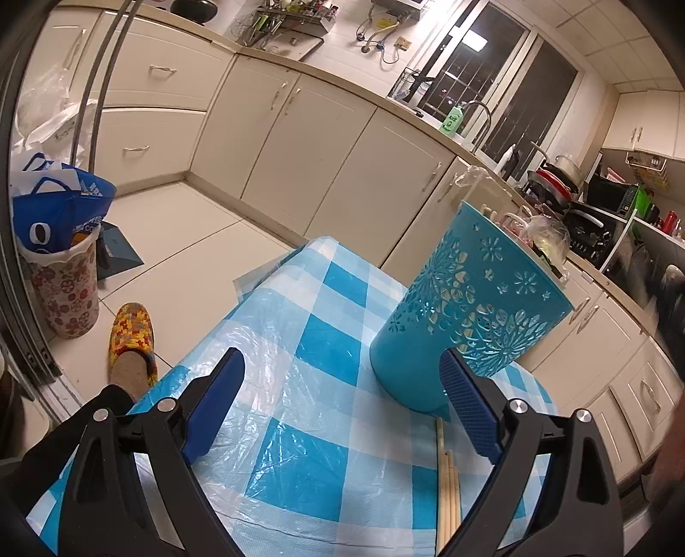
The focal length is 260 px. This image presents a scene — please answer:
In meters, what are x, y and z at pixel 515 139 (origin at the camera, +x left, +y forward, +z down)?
(-1.219, 1.341, -0.970)

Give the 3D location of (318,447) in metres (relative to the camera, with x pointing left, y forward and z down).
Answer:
(0.014, 0.145, 0.110)

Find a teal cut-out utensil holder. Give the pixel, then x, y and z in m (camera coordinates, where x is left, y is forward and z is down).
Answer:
(467, 317), at (-0.088, 0.167, 0.027)

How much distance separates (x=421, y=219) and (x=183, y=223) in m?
1.021

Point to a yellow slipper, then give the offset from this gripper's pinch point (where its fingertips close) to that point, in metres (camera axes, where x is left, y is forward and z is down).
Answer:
(131, 339), offset (0.431, 0.274, 0.090)

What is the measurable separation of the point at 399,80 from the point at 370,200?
0.951 metres

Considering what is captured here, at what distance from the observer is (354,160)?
1.041m

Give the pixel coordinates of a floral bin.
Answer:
(64, 283)

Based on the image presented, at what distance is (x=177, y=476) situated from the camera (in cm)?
4.0

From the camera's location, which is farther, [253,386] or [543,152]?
[543,152]

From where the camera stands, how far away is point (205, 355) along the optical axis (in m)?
0.155

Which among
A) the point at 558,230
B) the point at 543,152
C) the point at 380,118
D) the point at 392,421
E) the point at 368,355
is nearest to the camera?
the point at 392,421

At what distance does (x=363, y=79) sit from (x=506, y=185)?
1.094m

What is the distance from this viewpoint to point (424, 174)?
100.7cm

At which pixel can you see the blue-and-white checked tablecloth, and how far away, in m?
(326, 343), 0.229 m

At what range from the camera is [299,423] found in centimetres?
15.5

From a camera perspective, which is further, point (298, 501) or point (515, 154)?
point (515, 154)

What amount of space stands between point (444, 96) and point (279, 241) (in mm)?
1432

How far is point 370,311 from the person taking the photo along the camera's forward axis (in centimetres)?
30.8

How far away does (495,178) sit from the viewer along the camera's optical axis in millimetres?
922

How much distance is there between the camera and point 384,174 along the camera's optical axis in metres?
1.042
